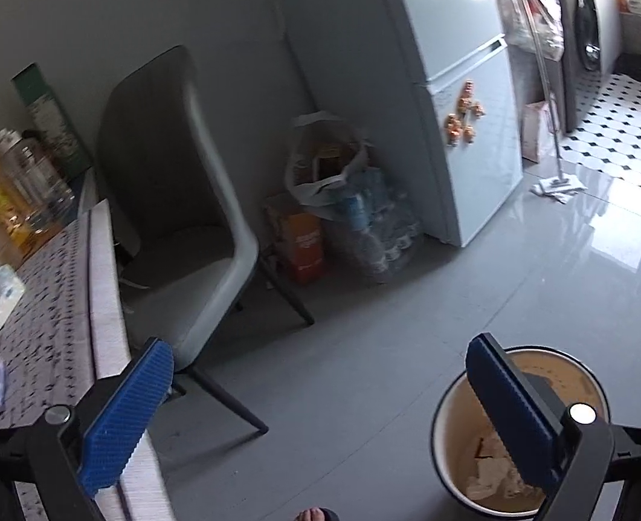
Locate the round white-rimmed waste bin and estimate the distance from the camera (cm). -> (445, 428), 45.1 cm
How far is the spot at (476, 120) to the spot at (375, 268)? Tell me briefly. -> I get 55.4 cm.
